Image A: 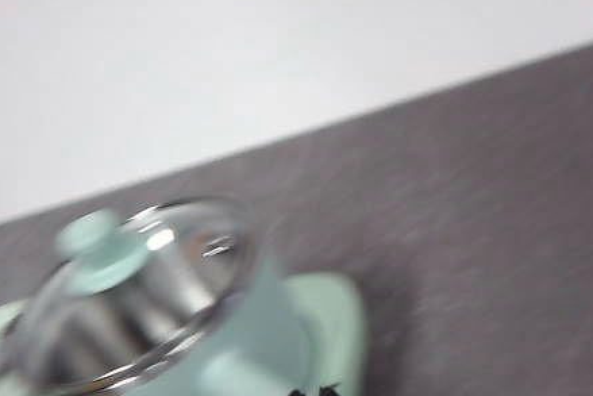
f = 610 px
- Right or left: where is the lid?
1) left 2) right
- 1) left
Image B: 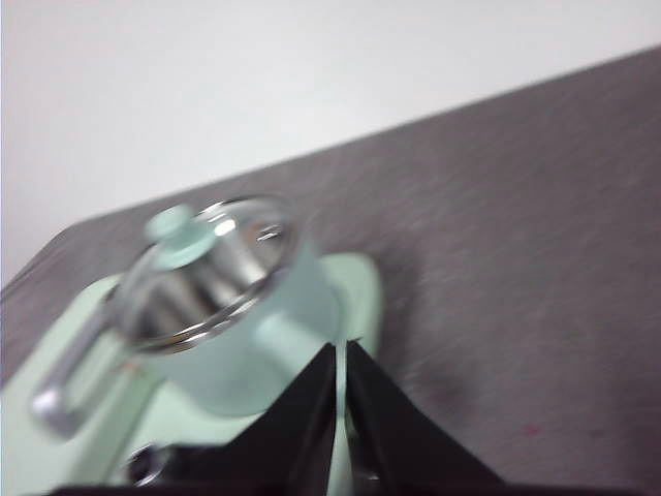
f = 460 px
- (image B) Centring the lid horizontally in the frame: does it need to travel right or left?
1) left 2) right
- 2) right
